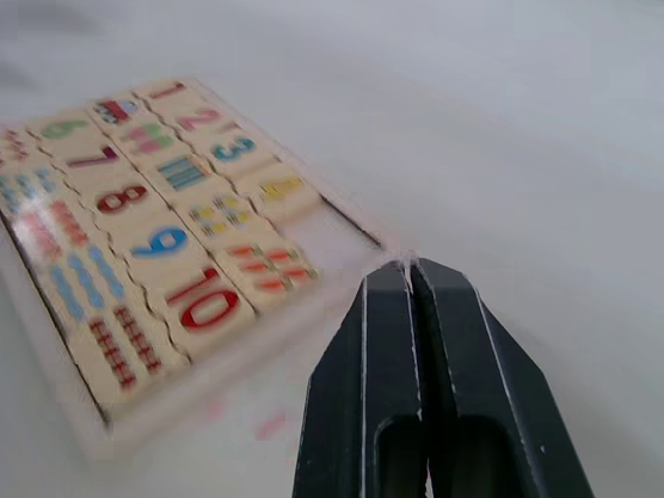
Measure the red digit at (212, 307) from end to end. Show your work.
Physical size ≈ 2.1 cm
Opposite edges: (182, 323), (237, 295)
Apparent size = sqrt((237 - 182)^2 + (323 - 295)^2) = 62 px
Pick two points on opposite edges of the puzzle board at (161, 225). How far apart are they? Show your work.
Physical size ≈ 13.1 cm
Opposite edges: (21, 315), (283, 149)
Apparent size = sqrt((283 - 21)^2 + (315 - 149)^2) = 310 px
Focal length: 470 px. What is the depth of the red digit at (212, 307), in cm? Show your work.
Depth = focal length * physical size / apparent size = 470 * 2.1 / 62 = 15.9 cm
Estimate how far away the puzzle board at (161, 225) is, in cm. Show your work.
Depth = focal length * physical size / apparent size = 470 * 13.1 / 310 = 19.9 cm
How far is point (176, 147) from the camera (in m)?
0.230
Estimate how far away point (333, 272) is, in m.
0.181
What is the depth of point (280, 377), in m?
0.153
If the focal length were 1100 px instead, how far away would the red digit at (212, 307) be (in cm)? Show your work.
Depth = focal length * physical size / apparent size = 1100 * 2.1 / 62 = 37.3 cm
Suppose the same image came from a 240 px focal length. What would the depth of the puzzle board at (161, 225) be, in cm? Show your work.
Depth = focal length * physical size / apparent size = 240 * 13.1 / 310 = 10.1 cm
